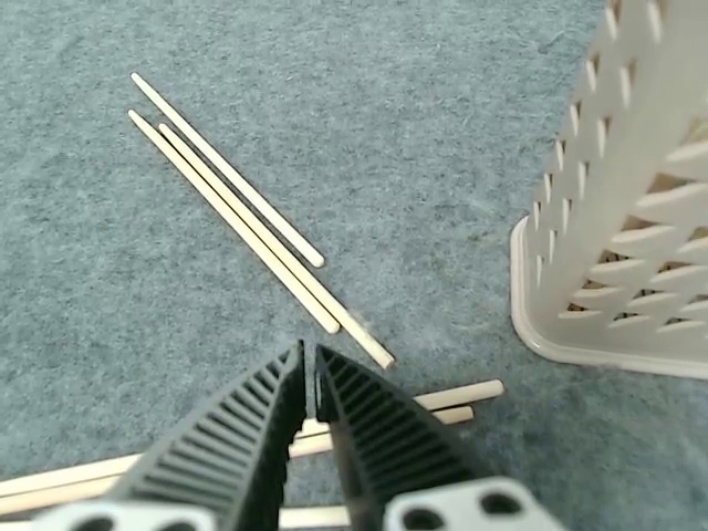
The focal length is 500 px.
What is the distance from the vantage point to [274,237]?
221 mm

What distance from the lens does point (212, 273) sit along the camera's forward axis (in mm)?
214

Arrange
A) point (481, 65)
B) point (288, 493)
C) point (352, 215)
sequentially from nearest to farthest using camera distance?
1. point (288, 493)
2. point (352, 215)
3. point (481, 65)

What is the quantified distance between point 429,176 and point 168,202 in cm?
12.5

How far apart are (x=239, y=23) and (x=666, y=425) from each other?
314 millimetres

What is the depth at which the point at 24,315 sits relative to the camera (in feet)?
0.68

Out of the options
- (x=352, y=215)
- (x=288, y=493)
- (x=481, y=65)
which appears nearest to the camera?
(x=288, y=493)

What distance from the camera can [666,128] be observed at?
105mm

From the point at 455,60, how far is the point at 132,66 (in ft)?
0.63

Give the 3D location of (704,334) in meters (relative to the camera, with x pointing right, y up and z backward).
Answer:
(0.116, -0.022, -0.166)

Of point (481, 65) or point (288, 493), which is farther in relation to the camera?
point (481, 65)

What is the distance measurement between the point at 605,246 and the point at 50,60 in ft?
1.09

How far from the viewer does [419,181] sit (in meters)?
0.24

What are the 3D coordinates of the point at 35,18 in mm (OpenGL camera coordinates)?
(-215, 169, -337)

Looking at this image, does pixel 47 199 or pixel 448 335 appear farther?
pixel 47 199

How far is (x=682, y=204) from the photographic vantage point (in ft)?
0.38

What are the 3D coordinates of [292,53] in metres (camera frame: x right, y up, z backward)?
(-0.036, 0.128, -0.300)

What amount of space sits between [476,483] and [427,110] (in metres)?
0.22

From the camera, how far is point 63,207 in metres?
0.24

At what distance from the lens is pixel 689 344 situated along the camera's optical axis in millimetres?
172

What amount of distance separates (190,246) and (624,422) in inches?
7.23

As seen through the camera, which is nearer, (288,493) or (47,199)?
(288,493)

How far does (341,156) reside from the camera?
249 millimetres
